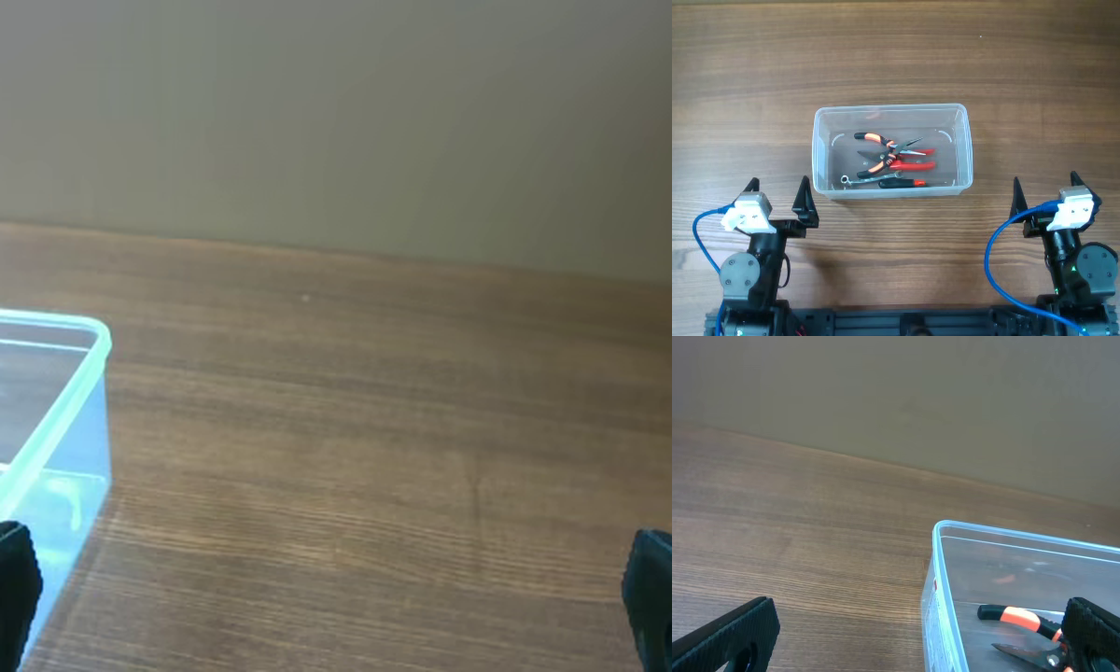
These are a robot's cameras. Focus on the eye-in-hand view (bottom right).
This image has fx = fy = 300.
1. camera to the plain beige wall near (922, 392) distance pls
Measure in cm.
55.6
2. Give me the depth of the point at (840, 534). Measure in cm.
39.6
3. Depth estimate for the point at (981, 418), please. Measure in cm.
57.9
